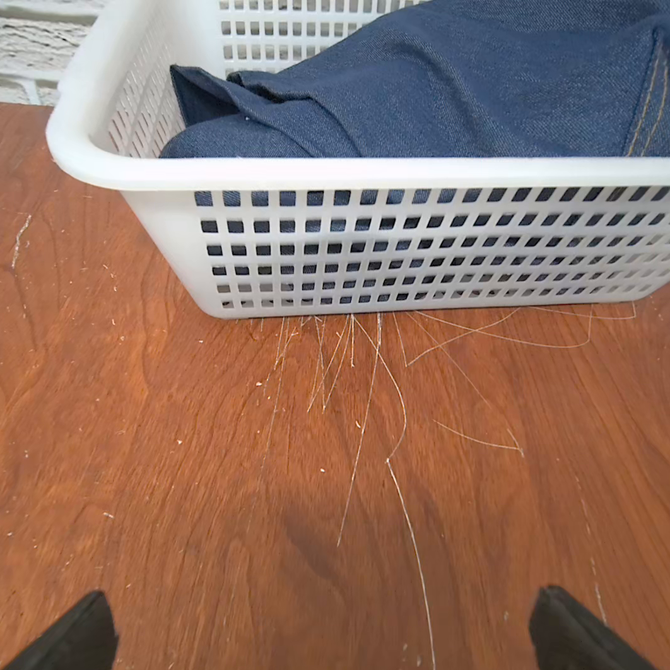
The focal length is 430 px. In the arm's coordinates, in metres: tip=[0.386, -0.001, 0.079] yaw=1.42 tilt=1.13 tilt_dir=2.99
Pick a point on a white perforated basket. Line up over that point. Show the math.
White perforated basket: pixel (281, 238)
Where the gripper would land: (313, 656)
Error right in the picture ≈ -0.016 m
Error up in the picture ≈ 0.139 m
Picture right, in the arm's axes = (cos(yaw), sin(yaw)) = (cos(1.42), sin(1.42)) = (0.150, 0.989)
Picture up, in the arm's axes = (-sin(yaw), cos(yaw)) = (-0.989, 0.150)
Move = error right × picture right + error up × picture up = -0.016 × (0.150, 0.989) + 0.139 × (-0.989, 0.150) = (-0.140, 0.005) m
Goal = tip + move = (0.386, -0.001) + (-0.140, 0.005) = (0.246, 0.004) m
Distance to move = √((-0.140)² + 0.005²) = 0.140 m
Lined up to begin with (within 0.02 m)? 0.140 ≥ 0.02, so no
